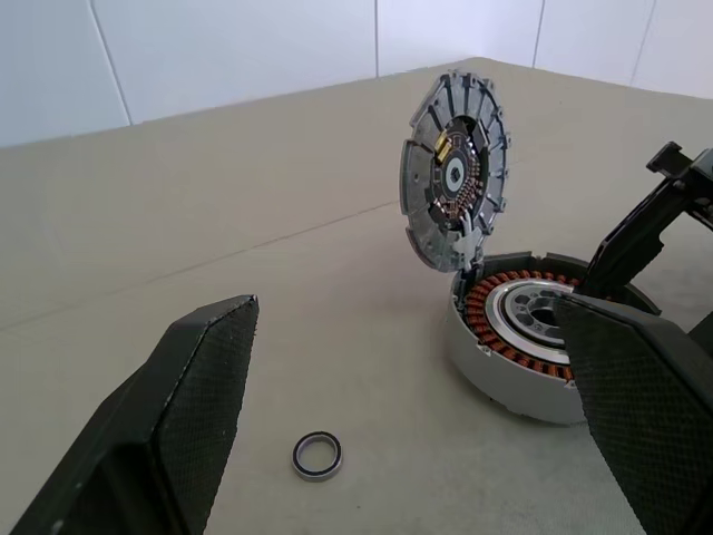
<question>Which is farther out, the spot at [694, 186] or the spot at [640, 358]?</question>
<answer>The spot at [694, 186] is the farther one.</answer>
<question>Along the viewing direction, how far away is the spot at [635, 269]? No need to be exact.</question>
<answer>The camera is 19 cm from the spot at [635, 269].</answer>
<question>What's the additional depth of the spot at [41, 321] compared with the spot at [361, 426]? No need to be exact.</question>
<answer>Estimated 6 cm.</answer>
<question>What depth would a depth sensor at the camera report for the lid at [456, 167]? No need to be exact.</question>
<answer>About 19 cm.</answer>
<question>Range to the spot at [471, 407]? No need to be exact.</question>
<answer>The camera is 19 cm from the spot at [471, 407].</answer>
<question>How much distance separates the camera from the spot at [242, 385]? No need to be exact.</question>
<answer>I'd say 9 cm.</answer>
